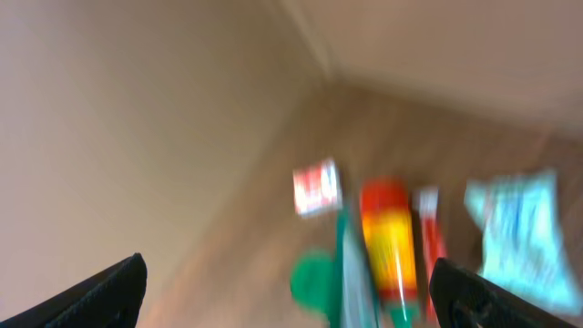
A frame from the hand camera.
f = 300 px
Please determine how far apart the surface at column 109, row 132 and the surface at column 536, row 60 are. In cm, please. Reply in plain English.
Straight line: 52.2 cm.
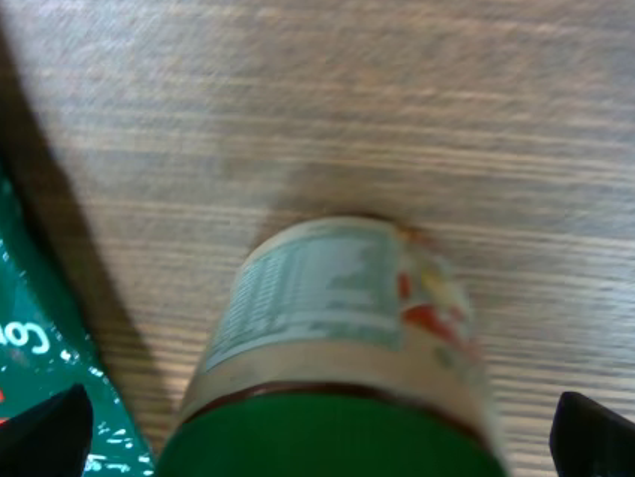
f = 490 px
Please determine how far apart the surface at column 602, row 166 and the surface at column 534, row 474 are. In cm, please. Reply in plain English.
Straight line: 11.8 cm.
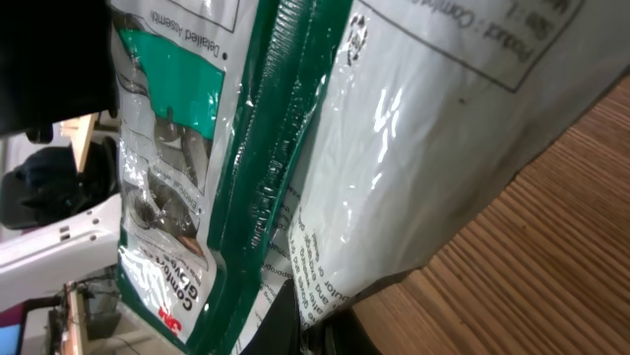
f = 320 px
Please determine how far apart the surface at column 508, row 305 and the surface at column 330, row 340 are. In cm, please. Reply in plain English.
Straight line: 24.6 cm.
